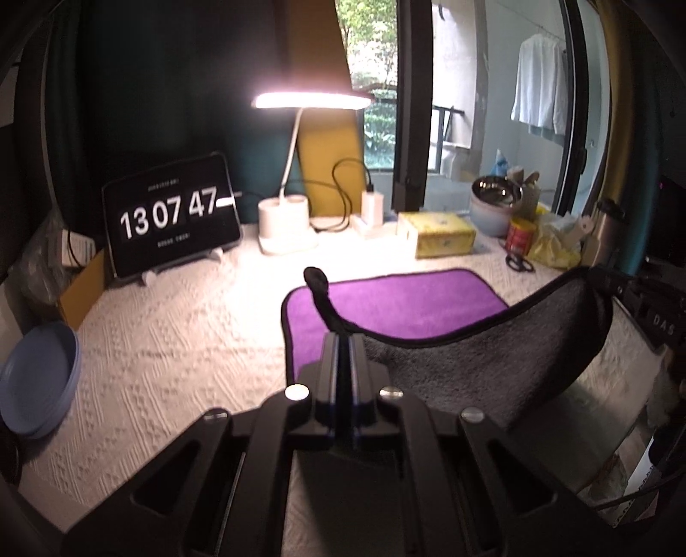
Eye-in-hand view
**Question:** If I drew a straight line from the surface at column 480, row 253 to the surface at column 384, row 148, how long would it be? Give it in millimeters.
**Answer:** My estimate is 2269 millimeters.

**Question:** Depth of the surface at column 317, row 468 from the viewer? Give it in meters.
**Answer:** It's 0.166 meters away.

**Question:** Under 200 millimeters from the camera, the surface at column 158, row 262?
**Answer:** nope

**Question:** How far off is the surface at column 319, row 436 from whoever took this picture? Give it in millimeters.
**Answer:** It's 63 millimeters away.

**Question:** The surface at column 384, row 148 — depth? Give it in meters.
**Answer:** The depth is 2.353 meters.

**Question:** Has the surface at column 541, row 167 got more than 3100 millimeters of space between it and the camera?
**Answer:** nope

